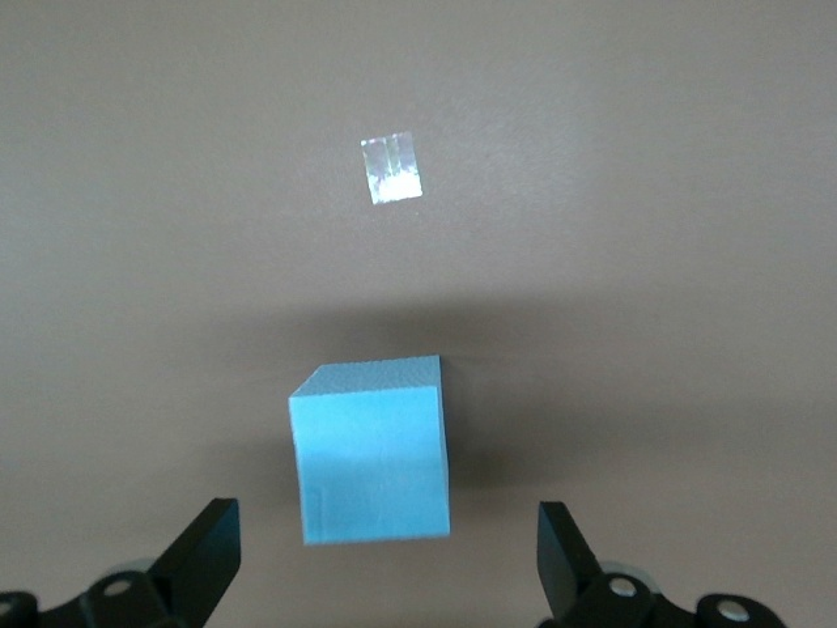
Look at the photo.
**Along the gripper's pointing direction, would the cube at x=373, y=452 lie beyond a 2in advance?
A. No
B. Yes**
A

